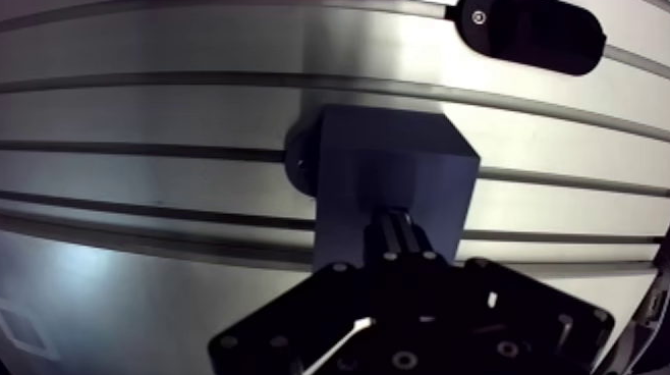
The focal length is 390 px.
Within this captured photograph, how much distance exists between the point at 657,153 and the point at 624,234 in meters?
0.08

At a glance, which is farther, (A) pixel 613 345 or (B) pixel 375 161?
(A) pixel 613 345

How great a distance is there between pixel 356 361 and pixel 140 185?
22.8 centimetres

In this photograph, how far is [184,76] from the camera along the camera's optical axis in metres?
0.23

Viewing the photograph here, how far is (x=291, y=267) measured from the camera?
10.90 inches

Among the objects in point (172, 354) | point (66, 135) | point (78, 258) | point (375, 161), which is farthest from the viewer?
point (172, 354)

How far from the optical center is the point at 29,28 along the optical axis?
201mm

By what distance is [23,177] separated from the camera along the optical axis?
25.6cm

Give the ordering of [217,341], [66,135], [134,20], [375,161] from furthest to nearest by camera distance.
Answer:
[66,135] → [134,20] → [375,161] → [217,341]

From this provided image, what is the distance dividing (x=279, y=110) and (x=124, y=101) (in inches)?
4.22

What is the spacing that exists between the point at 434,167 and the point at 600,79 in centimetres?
15.8

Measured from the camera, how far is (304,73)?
8.95 inches

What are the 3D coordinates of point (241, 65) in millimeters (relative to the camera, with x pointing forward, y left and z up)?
(221, 55, 73)

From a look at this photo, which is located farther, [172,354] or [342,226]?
[172,354]

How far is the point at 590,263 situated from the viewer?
28.8cm

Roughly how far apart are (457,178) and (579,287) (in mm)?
211

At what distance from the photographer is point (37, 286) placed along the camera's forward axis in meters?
0.30

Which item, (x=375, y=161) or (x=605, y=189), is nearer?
(x=375, y=161)

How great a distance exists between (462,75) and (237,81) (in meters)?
0.14

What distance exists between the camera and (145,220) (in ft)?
0.90

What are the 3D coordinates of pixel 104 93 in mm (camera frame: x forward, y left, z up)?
(226, 156, 65)

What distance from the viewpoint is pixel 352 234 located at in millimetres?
189

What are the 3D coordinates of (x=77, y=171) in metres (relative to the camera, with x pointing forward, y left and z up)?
(0.254, 0.198, 0.013)
